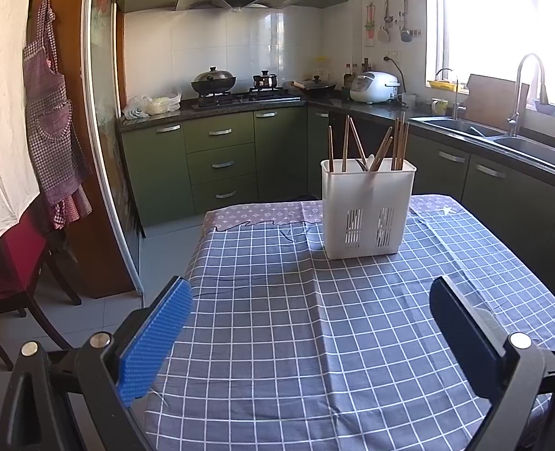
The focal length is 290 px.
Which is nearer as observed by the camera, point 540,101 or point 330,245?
point 330,245

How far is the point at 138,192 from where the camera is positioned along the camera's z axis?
1.744 metres

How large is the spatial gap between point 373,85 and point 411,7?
652 mm

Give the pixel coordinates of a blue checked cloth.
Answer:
[336, 343]

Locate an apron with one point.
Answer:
(51,117)

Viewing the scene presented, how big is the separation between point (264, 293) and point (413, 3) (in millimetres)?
1991

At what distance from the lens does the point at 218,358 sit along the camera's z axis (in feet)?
1.069

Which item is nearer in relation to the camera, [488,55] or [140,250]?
[488,55]

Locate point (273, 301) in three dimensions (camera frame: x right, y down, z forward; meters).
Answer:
(-0.007, 0.110, 0.411)

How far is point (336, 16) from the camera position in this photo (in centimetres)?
195.1

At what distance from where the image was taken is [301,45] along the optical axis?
85.17 inches

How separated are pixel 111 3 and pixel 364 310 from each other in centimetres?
209.0

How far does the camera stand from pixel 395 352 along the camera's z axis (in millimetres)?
310

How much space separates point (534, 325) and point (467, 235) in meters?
0.261

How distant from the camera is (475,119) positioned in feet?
3.914

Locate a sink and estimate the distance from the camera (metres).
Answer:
(515, 140), 0.938 metres

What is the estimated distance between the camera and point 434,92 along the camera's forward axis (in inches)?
57.90

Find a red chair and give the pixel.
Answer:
(6, 267)

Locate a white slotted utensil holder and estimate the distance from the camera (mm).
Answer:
(367,214), 437 mm

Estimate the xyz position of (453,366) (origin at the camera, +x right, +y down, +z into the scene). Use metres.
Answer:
(0.204, 0.177, 0.272)

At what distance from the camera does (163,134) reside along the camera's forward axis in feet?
5.358

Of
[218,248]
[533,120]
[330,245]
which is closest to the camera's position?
[330,245]
